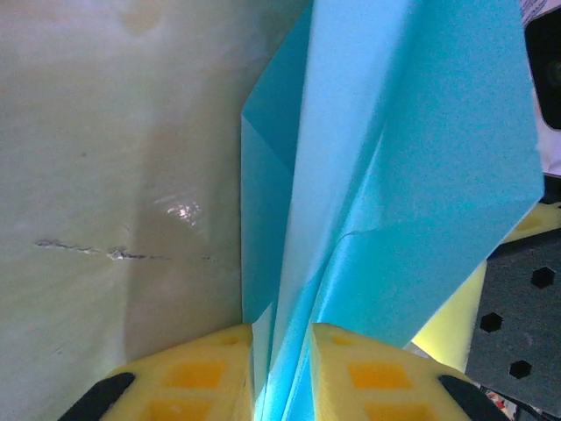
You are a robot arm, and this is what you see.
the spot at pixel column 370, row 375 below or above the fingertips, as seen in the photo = below
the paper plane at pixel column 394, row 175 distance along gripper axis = 0.5 cm
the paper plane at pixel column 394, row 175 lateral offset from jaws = right by 2.5 cm
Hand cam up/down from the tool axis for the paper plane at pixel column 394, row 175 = up
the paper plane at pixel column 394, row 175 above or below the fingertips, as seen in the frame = above
